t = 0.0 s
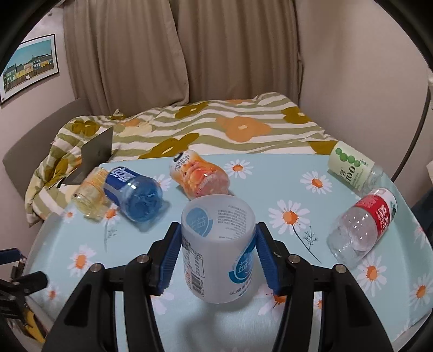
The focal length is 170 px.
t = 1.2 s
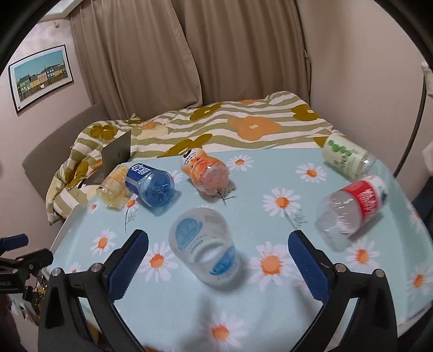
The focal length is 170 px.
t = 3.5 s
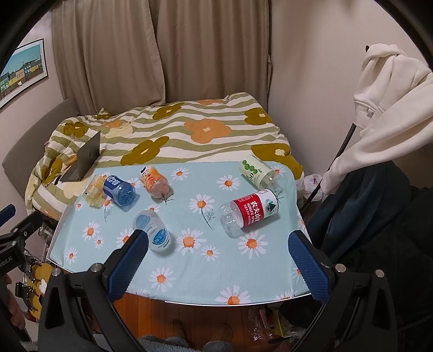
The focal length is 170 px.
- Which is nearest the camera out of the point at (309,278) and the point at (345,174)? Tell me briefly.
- The point at (309,278) is nearer the lens.
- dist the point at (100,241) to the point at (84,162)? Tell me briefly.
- About 70.8 cm apart.
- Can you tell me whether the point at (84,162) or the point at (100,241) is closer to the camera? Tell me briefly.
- Looks like the point at (100,241).
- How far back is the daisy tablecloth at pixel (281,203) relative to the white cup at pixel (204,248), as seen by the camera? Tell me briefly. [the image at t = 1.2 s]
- Just about 9.6 cm.
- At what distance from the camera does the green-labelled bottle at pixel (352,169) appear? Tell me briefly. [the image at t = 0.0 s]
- It's about 21.2 cm away.
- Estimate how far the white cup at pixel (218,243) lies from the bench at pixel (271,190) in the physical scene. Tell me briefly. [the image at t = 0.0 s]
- I'd say 18.4 cm.
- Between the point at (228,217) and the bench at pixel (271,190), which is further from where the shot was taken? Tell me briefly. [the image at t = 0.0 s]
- The bench at pixel (271,190) sits farther back.
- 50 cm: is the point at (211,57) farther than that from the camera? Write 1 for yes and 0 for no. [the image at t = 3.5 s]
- 1
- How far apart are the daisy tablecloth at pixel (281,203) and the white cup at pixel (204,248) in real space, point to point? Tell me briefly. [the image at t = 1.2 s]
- Estimated: 15.1 cm.
